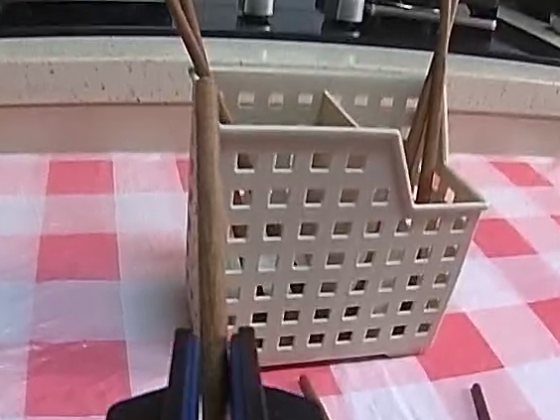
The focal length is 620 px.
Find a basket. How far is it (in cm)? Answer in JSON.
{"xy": [336, 264], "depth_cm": 30.0}
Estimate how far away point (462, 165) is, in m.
0.601
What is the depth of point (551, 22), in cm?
89.2
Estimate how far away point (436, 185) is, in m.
0.337
